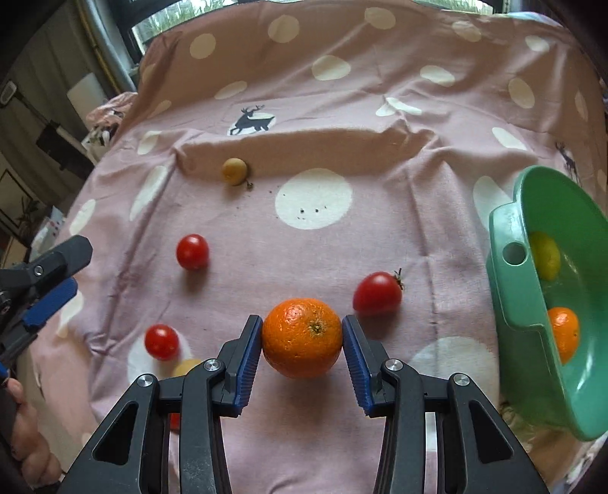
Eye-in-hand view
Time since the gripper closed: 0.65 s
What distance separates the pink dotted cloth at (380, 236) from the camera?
approximately 6.7 in
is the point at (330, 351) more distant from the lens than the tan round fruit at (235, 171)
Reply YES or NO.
NO
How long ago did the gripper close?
The gripper closed 0.65 s ago.
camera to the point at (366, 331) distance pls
approximately 5.4 in
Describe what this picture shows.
A gripper holds an orange citrus fruit above a pink cloth with pale spots, with small red and yellowish round fruits scattered around and a green container holding more fruit on the right.
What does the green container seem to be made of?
It seems to be made of plastic.
